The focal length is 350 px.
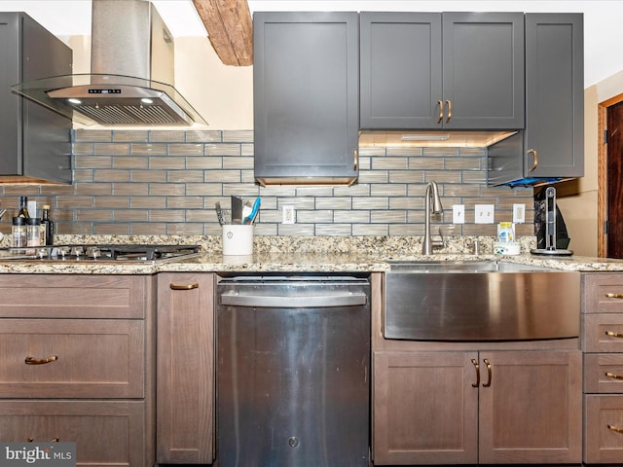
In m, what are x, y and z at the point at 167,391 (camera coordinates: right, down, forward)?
(-0.59, 0.65, 1.44)

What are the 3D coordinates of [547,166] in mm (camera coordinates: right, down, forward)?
(1198, -338, 1790)

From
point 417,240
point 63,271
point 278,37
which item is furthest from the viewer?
point 417,240

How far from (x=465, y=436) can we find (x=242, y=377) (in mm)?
939

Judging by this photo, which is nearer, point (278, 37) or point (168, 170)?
point (278, 37)

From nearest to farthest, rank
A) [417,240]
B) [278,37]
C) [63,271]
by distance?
1. [63,271]
2. [278,37]
3. [417,240]

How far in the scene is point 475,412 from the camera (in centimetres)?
144

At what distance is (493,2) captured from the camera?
194 centimetres

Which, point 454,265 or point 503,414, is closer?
point 503,414

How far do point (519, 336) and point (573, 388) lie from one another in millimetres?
316

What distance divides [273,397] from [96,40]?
195 centimetres

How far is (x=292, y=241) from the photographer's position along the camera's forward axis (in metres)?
2.11

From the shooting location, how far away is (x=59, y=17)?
6.79 ft

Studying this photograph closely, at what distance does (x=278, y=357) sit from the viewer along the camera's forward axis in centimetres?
142

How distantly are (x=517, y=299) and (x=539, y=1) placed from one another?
1.69m

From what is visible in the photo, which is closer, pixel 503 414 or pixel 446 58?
pixel 503 414

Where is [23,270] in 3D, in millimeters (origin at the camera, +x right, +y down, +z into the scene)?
(-1124, 146, 1378)

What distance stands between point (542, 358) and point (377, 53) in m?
1.59

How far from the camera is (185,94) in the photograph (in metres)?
2.16

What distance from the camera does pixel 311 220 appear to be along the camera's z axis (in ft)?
6.96

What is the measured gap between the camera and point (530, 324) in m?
1.42

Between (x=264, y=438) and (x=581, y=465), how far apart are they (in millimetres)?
1318

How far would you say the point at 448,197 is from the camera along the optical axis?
213cm
